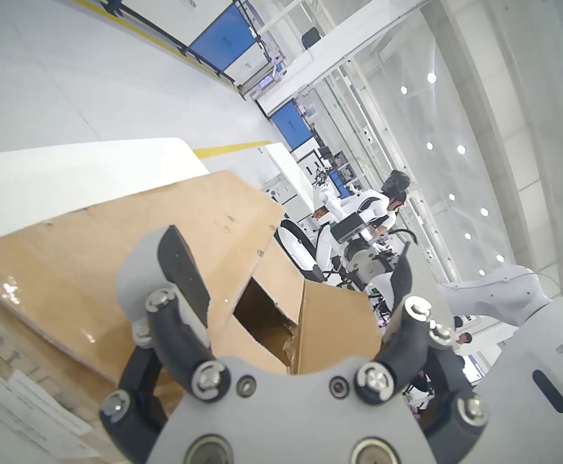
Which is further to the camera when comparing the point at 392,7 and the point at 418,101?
the point at 418,101

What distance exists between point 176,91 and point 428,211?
6253 mm

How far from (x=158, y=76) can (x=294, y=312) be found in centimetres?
278.7

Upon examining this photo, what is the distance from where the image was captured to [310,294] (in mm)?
381

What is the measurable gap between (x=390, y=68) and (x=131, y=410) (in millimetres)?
6975

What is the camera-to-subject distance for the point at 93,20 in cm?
163.9

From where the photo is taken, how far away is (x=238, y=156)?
299.2 cm

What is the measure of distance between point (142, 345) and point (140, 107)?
2.14m

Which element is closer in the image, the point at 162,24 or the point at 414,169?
the point at 162,24

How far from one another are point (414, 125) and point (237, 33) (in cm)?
455.9

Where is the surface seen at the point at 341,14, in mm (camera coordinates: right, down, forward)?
(1289, -4795, 4510)

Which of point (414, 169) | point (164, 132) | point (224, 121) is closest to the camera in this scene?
point (164, 132)

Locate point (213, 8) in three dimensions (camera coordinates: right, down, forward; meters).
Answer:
(-0.853, -2.768, 2.579)

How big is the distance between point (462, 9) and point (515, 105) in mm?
1969

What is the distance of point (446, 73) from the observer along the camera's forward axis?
4.08 metres

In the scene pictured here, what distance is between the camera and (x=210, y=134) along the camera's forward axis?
2588 millimetres

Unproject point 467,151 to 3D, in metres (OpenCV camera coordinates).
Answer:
(4.279, -1.875, 4.711)

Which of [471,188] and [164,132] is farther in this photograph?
[471,188]

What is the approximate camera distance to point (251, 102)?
17.398 feet

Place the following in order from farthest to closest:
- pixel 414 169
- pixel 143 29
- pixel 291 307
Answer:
pixel 414 169
pixel 143 29
pixel 291 307

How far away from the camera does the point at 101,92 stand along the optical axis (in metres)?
1.38

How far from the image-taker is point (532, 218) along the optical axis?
4.17 meters

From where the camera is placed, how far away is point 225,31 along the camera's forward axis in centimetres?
302.5
